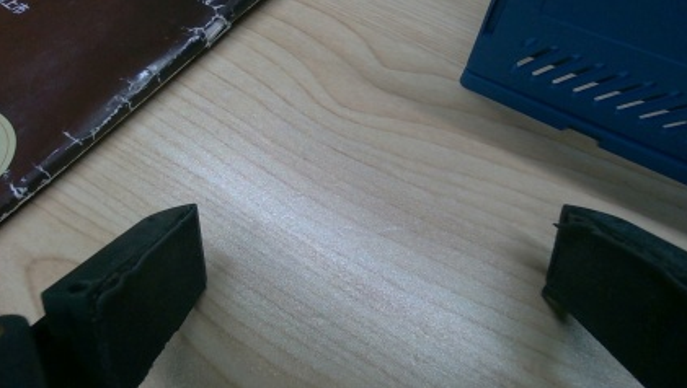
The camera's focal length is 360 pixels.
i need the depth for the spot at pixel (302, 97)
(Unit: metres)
0.124 m

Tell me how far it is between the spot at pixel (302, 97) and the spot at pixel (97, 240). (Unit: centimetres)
7.7 cm

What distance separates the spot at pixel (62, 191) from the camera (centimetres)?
10.8 cm

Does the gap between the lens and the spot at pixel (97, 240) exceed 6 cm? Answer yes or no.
Yes

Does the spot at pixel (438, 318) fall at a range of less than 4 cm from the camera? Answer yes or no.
No

